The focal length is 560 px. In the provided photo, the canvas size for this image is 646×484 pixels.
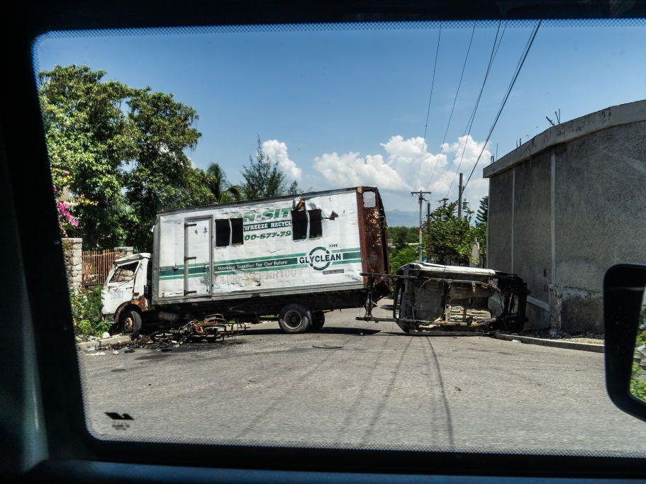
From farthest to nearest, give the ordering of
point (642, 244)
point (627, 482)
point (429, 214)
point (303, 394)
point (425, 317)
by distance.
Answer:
1. point (425, 317)
2. point (429, 214)
3. point (642, 244)
4. point (303, 394)
5. point (627, 482)

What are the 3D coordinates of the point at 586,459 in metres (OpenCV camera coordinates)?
(0.90, 0.74, 1.90)

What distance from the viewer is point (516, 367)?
499 cm

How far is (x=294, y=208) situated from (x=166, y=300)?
2.93 m

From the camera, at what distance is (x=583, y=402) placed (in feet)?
10.7

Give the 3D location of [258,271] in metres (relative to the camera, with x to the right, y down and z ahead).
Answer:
(-1.35, 0.61, 11.72)

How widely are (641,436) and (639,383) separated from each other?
470 mm

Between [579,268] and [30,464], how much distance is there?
180 inches

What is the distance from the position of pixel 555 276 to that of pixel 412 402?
119 inches

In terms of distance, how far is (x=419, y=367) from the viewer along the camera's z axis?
5.49m

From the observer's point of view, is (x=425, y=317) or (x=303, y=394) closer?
(x=303, y=394)

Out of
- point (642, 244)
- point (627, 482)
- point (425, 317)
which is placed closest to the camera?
point (627, 482)

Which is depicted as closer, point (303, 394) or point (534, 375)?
point (303, 394)

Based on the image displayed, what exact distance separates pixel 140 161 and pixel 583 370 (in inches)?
145

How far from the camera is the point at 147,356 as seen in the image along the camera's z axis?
5.08m

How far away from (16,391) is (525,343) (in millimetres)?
6089

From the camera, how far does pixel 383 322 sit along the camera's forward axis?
1187 centimetres

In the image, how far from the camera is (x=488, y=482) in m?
1.84

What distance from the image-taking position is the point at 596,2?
1818 mm

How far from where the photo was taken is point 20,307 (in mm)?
2108

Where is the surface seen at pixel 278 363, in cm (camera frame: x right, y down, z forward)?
(-42, 113, 522)

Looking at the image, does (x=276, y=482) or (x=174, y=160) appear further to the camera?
(x=174, y=160)

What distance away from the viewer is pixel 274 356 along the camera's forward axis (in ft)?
18.9
